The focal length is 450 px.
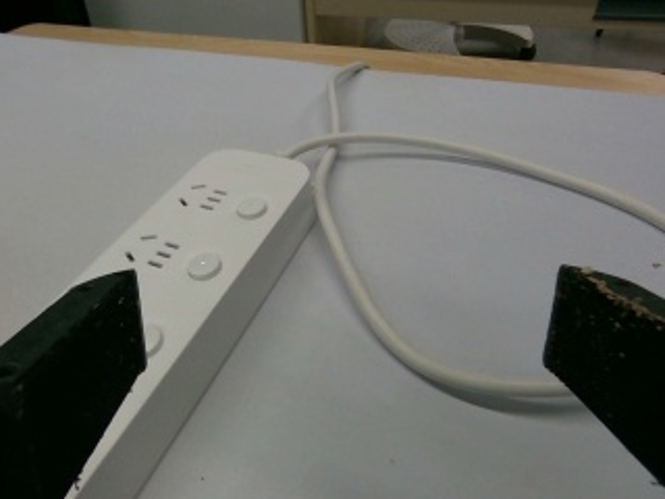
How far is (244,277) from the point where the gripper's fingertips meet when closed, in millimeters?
91

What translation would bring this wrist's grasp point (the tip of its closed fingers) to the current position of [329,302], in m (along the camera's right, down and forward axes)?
(-0.003, 0.019, 0.105)

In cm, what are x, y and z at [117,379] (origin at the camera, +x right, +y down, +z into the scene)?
(-3.9, 2.3, 7.8)

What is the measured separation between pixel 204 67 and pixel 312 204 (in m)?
0.266

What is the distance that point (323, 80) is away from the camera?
0.399 m

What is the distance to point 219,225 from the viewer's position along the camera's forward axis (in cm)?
21.2

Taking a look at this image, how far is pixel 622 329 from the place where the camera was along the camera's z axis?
0.077 meters

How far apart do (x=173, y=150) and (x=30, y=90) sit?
219 millimetres

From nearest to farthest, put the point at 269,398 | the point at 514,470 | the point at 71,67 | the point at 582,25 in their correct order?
1. the point at 514,470
2. the point at 269,398
3. the point at 71,67
4. the point at 582,25

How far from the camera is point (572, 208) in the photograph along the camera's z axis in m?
0.262

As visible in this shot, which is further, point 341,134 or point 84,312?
point 341,134

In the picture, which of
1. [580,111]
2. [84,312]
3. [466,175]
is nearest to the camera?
[84,312]

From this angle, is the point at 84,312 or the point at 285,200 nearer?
the point at 84,312

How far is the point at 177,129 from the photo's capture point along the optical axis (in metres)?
0.343

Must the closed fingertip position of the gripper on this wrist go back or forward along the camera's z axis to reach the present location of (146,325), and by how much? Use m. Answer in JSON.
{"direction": "forward", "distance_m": 0.057}

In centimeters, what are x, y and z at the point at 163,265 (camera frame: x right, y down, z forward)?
(-7.5, 0.7, 19.4)

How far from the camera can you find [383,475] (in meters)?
0.161

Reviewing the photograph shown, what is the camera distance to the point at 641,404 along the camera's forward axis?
0.245ft

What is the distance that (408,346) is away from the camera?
0.192 metres

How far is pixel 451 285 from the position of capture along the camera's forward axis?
0.734 feet

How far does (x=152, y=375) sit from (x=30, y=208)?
19.1 cm

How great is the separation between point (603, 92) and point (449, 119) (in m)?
0.126

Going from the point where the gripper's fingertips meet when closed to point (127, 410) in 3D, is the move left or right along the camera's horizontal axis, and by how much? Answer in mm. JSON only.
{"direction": "left", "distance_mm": 69}

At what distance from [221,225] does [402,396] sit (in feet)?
0.363

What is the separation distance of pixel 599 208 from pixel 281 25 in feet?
4.688

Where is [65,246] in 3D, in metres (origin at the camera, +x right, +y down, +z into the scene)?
(-0.154, -0.002, 0.249)
